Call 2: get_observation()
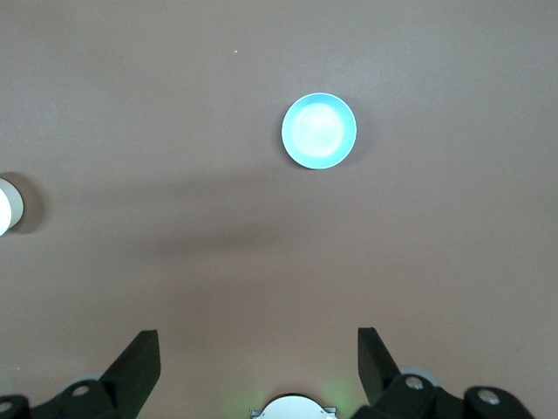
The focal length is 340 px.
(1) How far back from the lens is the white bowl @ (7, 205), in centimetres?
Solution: 58.4 cm
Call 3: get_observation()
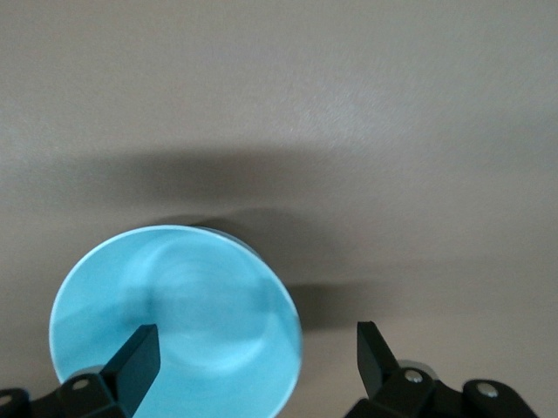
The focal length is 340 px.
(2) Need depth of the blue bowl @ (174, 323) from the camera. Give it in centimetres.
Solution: 20.0 cm
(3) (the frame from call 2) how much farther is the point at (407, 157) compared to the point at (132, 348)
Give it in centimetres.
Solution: 45.6 cm
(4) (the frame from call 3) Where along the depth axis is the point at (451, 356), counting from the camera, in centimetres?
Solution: 20.5 cm
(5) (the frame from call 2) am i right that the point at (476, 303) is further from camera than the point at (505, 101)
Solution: yes
